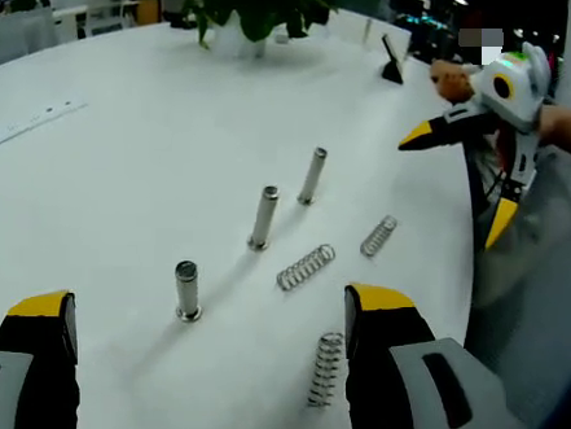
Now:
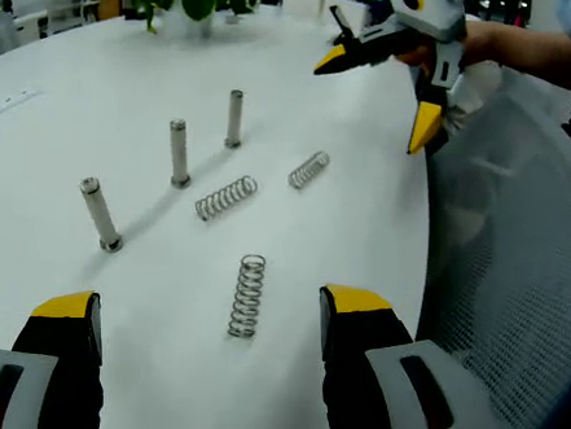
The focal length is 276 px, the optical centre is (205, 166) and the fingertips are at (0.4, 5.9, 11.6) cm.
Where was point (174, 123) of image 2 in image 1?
[266, 191]
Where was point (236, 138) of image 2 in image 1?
[310, 194]
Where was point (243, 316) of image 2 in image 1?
[320, 389]
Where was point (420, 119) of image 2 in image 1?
[498, 217]
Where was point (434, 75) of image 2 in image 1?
[513, 168]
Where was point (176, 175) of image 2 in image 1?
[256, 237]
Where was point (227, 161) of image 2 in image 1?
[301, 219]
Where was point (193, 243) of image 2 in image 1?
[272, 314]
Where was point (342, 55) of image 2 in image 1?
[427, 133]
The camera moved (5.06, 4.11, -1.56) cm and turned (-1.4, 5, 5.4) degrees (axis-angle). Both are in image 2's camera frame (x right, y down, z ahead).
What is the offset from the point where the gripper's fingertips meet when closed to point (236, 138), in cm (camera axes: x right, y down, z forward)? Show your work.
Same point in image 1: (310, 194)
Lens distortion: too large to triangulate
Estimated depth ≈ 27.6 cm
Right of the camera = (x − centre x) × depth ÷ focal length = (236 − 205) × 27.6 ÷ 276 = 3.1 cm
Down from the camera = (y − centre y) × depth ÷ focal length = (138 − 166) × 27.6 ÷ 276 = -2.8 cm
From the fingertips = (right, down, depth) − fingertips = (3.1, -2.8, 27.6) − (0.4, 5.9, 11.6) = (2.7, -8.7, 16.0) cm
Between the fingers? no
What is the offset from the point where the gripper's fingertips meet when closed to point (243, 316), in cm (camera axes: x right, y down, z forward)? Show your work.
Same point in image 1: (320, 389)
Lens distortion: too large to triangulate
Estimated depth ≈ 14.6 cm
Right of the camera ≈ 2.2 cm
Down from the camera ≈ 9.0 cm
From the fingertips = (right, down, depth) − fingertips = (2.2, 9.0, 14.6) − (0.4, 5.9, 11.6) = (1.8, 3.1, 3.0) cm
Between the fingers? no
